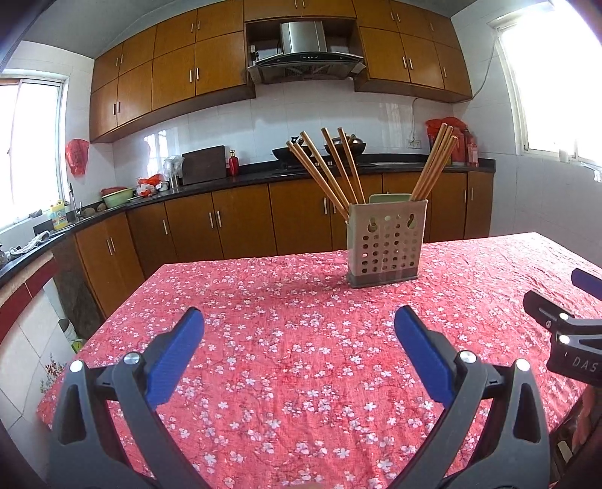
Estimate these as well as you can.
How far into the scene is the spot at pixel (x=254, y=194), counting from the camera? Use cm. It's 145.6 cm away.
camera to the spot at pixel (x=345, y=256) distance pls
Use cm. Somewhere near 50.5 cm.
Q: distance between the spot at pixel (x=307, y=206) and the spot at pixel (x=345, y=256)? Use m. About 1.040 m.
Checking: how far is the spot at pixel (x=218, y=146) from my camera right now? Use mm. 1816 mm or so.
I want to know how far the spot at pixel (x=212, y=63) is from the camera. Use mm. Looks like 1268 mm.
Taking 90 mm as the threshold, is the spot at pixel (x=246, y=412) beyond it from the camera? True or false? True
